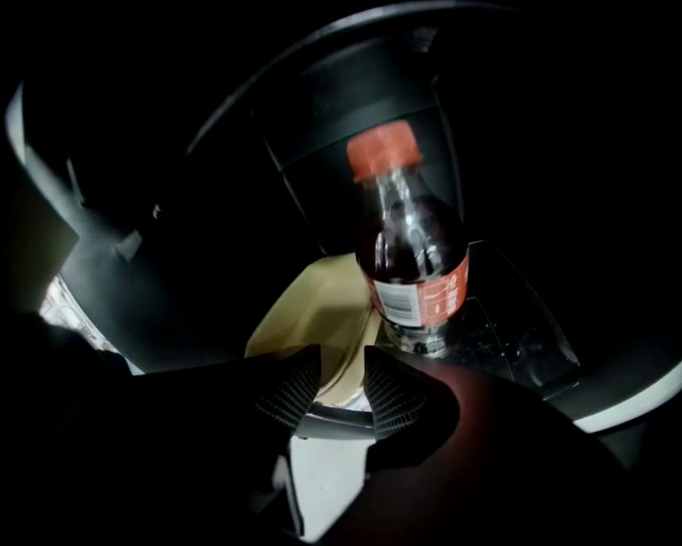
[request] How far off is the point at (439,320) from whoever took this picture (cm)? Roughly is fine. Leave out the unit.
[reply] 10
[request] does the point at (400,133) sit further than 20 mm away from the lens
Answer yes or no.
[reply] Yes.
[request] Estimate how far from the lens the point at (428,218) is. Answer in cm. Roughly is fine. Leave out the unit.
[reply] 6
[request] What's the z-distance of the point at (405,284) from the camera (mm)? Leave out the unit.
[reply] 73
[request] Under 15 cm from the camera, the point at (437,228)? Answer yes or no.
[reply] Yes.
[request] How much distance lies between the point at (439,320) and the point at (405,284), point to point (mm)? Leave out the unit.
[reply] 53
